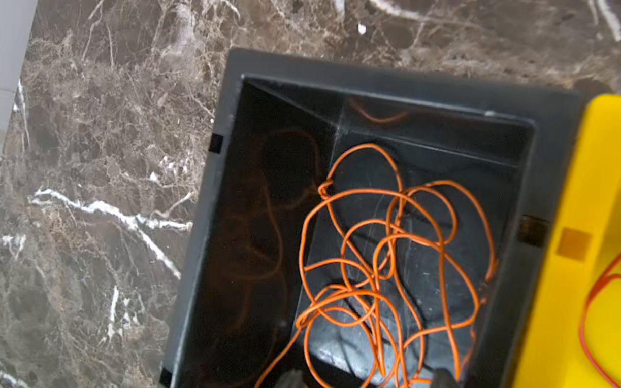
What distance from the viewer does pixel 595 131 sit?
0.234ft

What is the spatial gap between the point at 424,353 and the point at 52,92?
39.0 centimetres

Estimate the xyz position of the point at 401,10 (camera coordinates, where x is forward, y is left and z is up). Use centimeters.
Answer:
(18.1, -5.1, 9.4)

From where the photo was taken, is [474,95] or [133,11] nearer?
[474,95]

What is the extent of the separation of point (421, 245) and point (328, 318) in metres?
0.06

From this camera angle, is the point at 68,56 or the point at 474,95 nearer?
the point at 474,95

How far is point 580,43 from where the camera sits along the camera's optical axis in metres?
0.14

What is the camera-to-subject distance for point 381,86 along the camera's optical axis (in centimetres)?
10.3

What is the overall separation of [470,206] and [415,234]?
1.20 inches

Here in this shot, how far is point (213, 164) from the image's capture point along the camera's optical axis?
13.7 cm

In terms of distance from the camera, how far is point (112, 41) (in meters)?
0.32

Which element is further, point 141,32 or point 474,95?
point 141,32

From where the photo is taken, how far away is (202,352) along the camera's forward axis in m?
0.15

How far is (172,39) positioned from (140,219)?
0.430 feet

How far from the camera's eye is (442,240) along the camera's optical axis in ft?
0.50

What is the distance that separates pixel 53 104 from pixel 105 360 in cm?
22.3

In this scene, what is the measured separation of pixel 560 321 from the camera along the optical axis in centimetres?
7.4

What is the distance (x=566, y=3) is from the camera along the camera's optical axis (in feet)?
0.45

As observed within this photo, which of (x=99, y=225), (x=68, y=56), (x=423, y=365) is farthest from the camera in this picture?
(x=68, y=56)

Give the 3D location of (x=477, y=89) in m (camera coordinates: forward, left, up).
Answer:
(0.087, -0.046, 0.027)

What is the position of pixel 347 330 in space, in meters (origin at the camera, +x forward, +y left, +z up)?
(0.186, -0.022, -0.070)

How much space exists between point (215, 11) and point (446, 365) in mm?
258

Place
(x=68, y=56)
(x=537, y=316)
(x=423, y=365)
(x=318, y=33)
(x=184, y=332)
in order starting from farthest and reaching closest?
1. (x=68, y=56)
2. (x=318, y=33)
3. (x=423, y=365)
4. (x=184, y=332)
5. (x=537, y=316)
